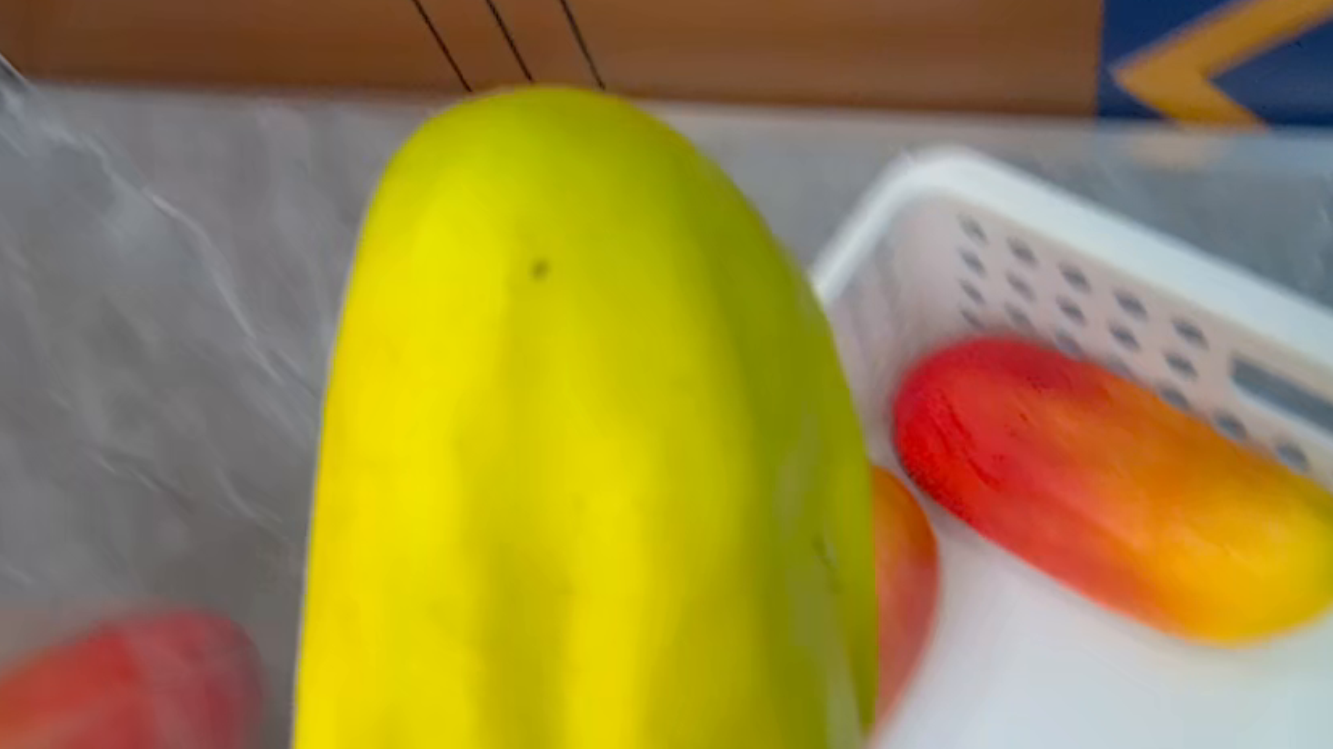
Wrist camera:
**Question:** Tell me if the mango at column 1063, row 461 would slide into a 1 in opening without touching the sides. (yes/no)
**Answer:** no

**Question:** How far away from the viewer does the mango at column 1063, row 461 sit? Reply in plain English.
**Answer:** The depth of the mango at column 1063, row 461 is 11.5 in.

